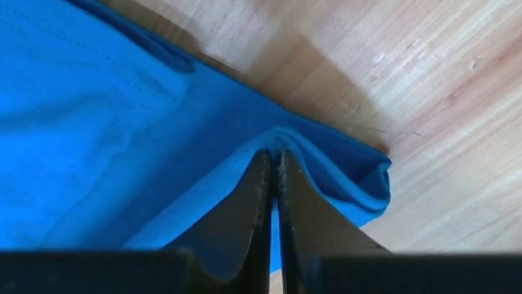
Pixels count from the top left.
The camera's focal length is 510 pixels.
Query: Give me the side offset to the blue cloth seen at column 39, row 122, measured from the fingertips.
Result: Just about 9.2 cm to the left.
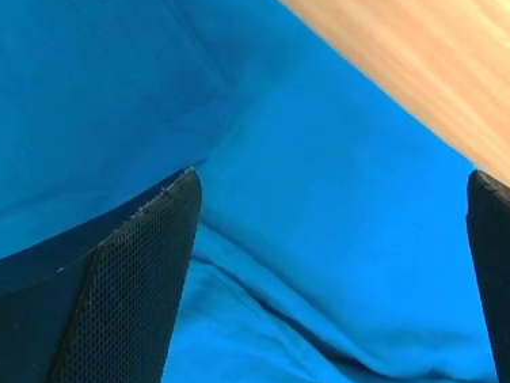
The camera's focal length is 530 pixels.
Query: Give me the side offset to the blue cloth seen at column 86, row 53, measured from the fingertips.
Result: Just about 7.6 cm to the left.
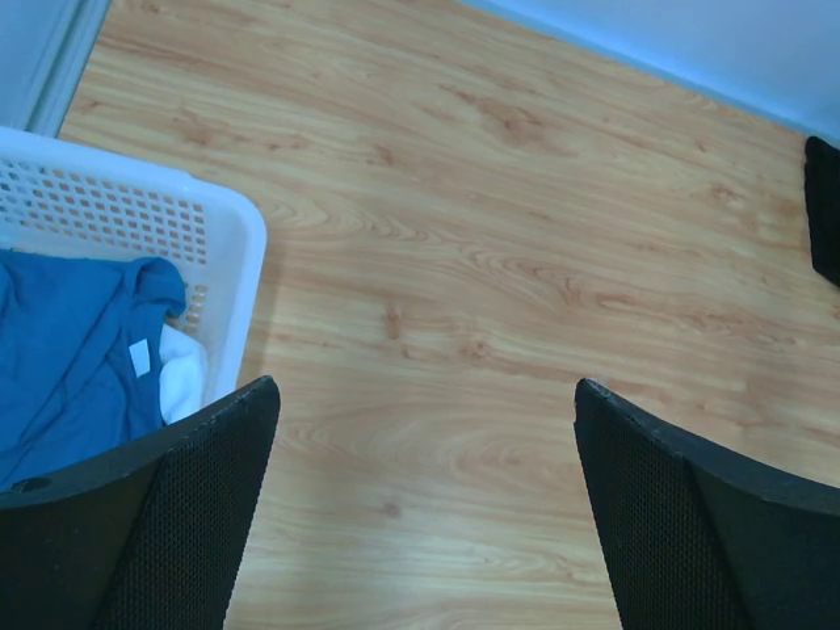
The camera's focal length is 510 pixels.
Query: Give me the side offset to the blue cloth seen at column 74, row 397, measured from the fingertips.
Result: Just about 26.1 cm to the left.
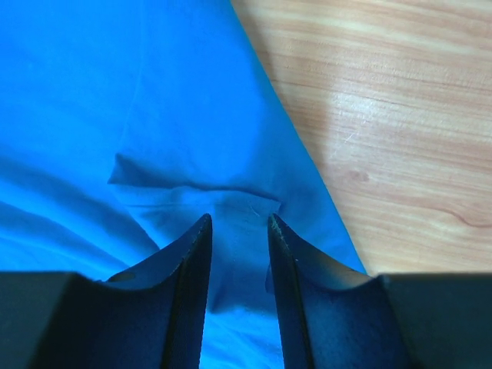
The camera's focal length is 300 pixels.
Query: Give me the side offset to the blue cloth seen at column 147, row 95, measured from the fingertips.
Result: Just about 4.5 cm to the left.
